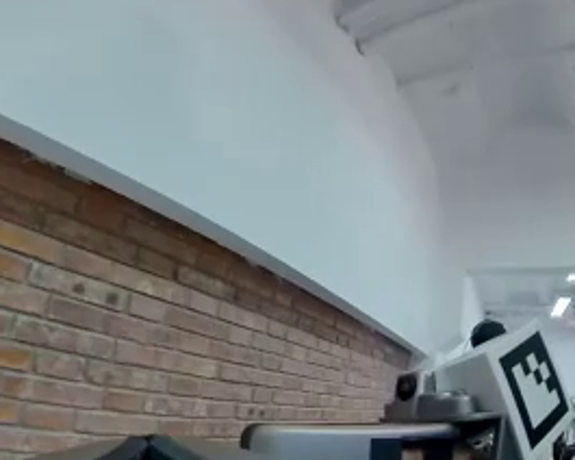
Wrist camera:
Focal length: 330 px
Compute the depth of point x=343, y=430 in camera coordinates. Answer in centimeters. 15.3 centimeters
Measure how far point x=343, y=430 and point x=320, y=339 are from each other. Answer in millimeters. 1296 millimeters
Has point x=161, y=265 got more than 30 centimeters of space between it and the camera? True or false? true
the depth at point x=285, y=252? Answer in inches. 38.3 inches
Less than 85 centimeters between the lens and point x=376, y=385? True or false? false
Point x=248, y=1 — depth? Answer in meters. 1.036 meters
